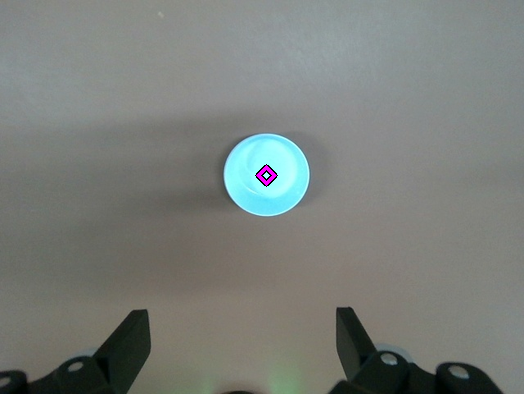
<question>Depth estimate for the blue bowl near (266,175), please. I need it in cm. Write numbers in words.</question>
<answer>Fifty centimetres</answer>
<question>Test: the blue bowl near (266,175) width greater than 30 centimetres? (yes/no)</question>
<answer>No</answer>
